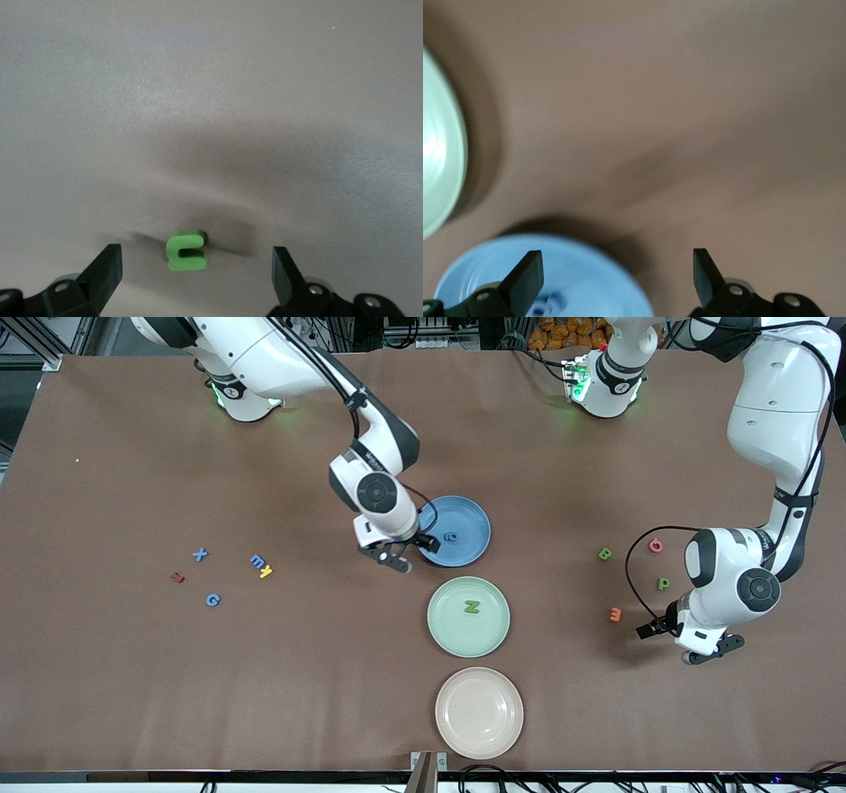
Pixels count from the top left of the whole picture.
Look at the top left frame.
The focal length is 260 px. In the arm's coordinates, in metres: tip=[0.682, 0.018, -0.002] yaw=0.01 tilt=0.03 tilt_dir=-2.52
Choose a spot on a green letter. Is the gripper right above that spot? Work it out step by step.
Green letter: pixel (186, 250)
Where the gripper would land: (197, 258)
Offset right in the picture ≈ -0.007 m
Offset up in the picture ≈ 0.005 m
Picture right, in the arm's axes = (cos(yaw), sin(yaw)) = (cos(0.01), sin(0.01)) = (1.000, 0.010)
Picture up, in the arm's axes = (-sin(yaw), cos(yaw)) = (-0.010, 1.000)
Move = offset right · picture right + offset up · picture up = -0.007 · (1.000, 0.010) + 0.005 · (-0.010, 1.000) = (-0.007, 0.005) m
Target = tip + move = (0.682, 0.018) + (-0.007, 0.005) = (0.675, 0.023) m
Length of the move = √((-0.007)² + 0.005²) = 0.009 m
Lined up (within 0.02 m)? 0.009 < 0.02, so yes
